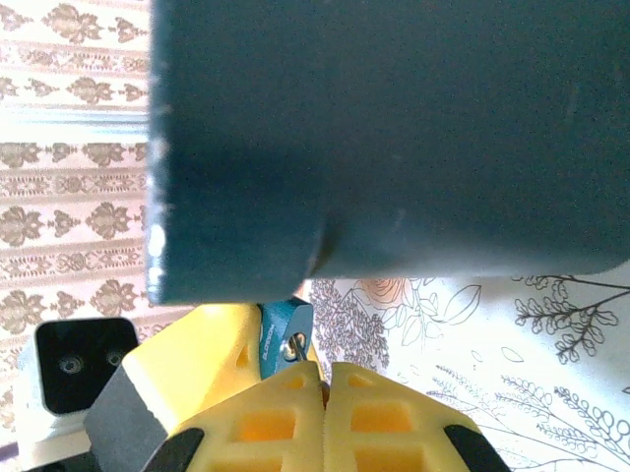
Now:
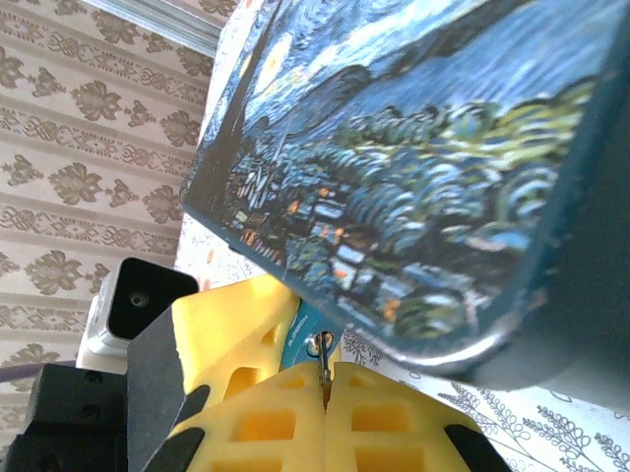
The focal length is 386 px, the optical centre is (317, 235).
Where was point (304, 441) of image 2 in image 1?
on the gripper
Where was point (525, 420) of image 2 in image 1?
[496, 394]
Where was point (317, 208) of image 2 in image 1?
moved
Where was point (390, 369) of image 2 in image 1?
hidden
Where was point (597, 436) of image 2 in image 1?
[555, 389]
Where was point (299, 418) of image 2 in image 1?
on the gripper
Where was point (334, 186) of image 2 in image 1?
moved
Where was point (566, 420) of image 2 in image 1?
[527, 382]
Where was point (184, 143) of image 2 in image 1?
hidden
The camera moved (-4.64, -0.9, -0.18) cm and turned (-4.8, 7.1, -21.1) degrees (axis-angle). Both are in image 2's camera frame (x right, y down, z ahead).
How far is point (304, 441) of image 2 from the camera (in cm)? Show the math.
Same point in image 1: it moves with the camera, so can't triangulate
Depth by eye ≈ 5.9 cm
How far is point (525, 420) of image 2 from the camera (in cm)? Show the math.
Same point in image 1: (496, 394)
Lens distortion: small
Without the rotation = (496, 394) rotated by (4.8, -7.1, 21.1) degrees = (379, 394)
Parallax in x = 379 − 525 = -146 px
Pixels from centre = 379 − 317 = 62 px
Depth = (focal length × move right − pixels from centre × move ahead) ÷ parallax = (386 × (-4.64) − 62 × (-0.18)) ÷ (-146) = (-1791.04 − (-11.16)) ÷ (-146) = -1779.88 ÷ (-146) = 12.2 cm
